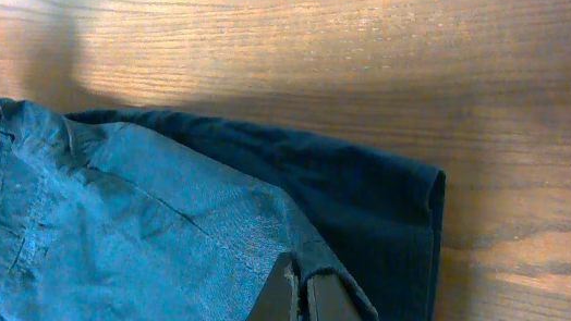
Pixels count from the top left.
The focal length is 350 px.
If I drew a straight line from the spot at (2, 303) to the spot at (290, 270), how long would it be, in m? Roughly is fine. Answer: 0.45 m.
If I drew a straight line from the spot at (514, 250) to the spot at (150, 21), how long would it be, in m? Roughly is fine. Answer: 0.38 m.
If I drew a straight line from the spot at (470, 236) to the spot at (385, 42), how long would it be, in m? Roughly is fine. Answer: 0.15 m.
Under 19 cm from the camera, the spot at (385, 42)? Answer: Nope.
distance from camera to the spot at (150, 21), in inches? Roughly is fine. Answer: 14 in.
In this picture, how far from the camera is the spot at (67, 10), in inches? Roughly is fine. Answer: 17 in.
